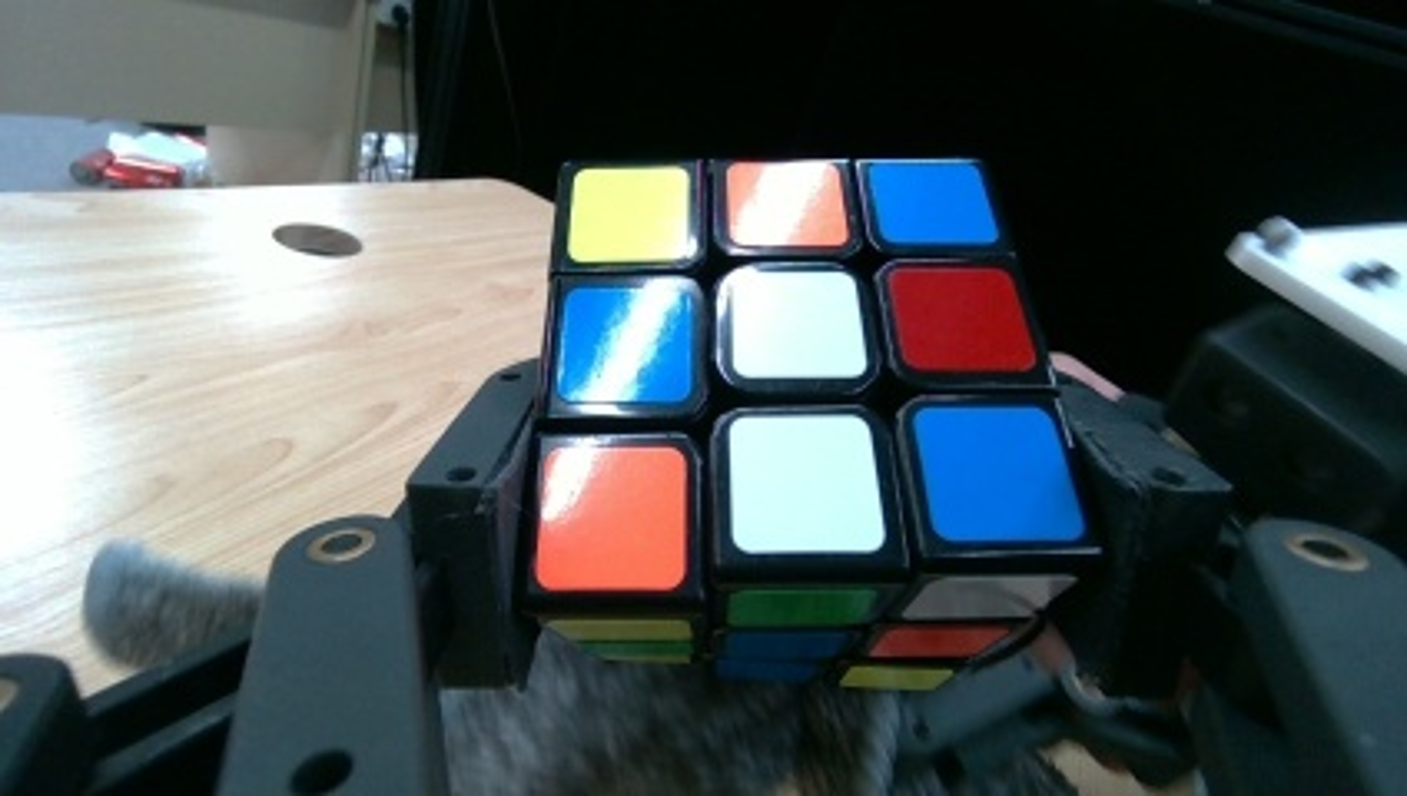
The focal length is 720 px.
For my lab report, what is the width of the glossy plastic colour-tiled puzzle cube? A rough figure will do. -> Around 61 mm across.
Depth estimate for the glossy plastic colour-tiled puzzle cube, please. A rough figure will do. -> That's 76 mm.
